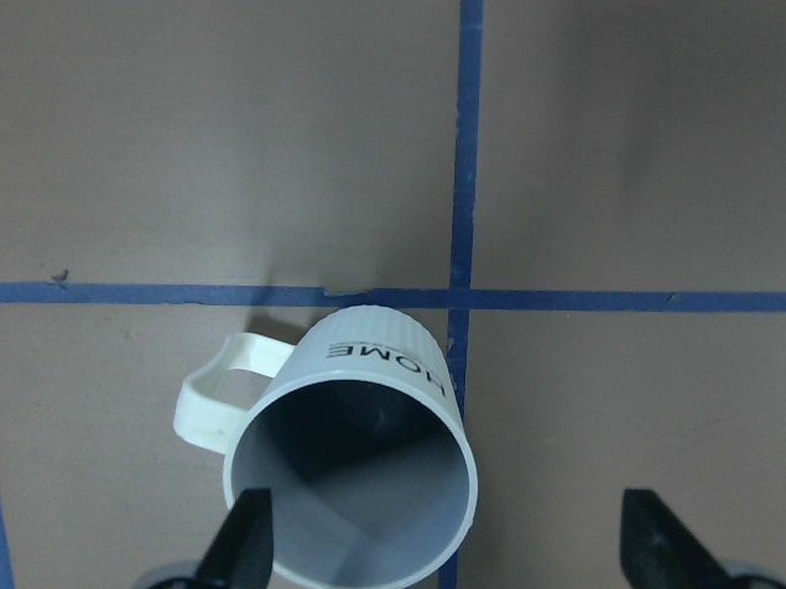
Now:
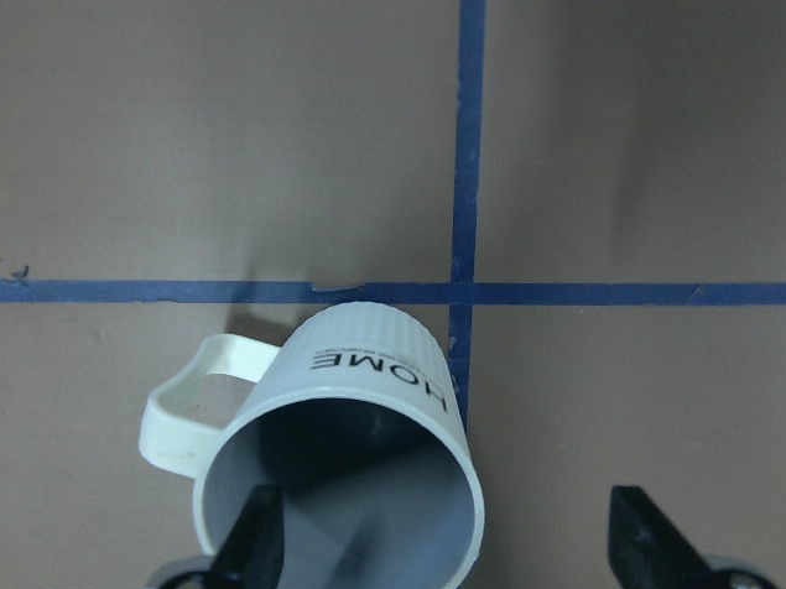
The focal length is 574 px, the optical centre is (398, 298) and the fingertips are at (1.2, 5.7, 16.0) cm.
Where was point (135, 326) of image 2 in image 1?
[163, 326]
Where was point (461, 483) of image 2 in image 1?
[457, 461]
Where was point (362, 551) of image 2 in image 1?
[369, 526]
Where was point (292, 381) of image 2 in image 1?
[311, 367]
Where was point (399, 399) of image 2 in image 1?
[404, 382]
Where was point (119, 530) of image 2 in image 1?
[140, 517]
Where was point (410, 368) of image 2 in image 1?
[413, 359]
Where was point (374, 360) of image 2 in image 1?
[382, 351]
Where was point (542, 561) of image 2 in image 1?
[534, 547]
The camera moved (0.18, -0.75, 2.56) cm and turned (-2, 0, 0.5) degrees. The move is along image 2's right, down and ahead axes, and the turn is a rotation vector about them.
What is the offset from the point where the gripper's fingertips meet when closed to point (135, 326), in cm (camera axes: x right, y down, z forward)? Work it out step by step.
Same point in image 1: (163, 326)
Lens distortion: small
With the camera's turn undone = (163, 326) rotated by (2, 0, -0.5) degrees = (163, 308)
Parallax in x = 163 − 135 = 28 px
Pixels from centre = 163 − 398 = -235 px
Depth = (focal length × move right − pixels from centre × move ahead) / parallax = (574 × 0.18 − (-235) × 2.56) / 28 = (103.32 − (-601.6)) / 28 = 704.92 / 28 = 25.2 cm
Right of the camera = (x − centre x) × depth / focal length = (135 − 398) × 25.2 / 574 = -11.5 cm
Down from the camera = (y − centre y) × depth / focal length = (326 − 298) × 25.2 / 574 = 1.2 cm
Offset = (right, down, depth) − fingertips = (-11.5, 1.2, 25.2) − (1.2, 5.7, 16.0) = (-12.7, -4.5, 9.2) cm
Between the fingers? no
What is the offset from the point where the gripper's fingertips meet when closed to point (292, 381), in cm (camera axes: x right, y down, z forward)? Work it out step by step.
Same point in image 1: (311, 367)
Lens distortion: small
With the camera's turn undone = (311, 367) rotated by (2, 0, -0.5) degrees = (312, 348)
Parallax in y = 348 − 381 = -33 px
Pixels from centre = 348 − 298 = 50 px
Depth = (focal length × move down − pixels from centre × move ahead) / parallax = (574 × (-0.75) − 50 × 2.56) / (-33) = (-430.5 − 128) / (-33) = -558.5 / (-33) = 16.9 cm
Right of the camera = (x − centre x) × depth / focal length = (292 − 398) × 16.9 / 574 = -3.1 cm
Down from the camera = (y − centre y) × depth / focal length = (381 − 298) × 16.9 / 574 = 2.4 cm
Offset = (right, down, depth) − fingertips = (-3.1, 2.4, 16.9) − (1.2, 5.7, 16.0) = (-4.3, -3.3, 0.9) cm
Between the fingers? no
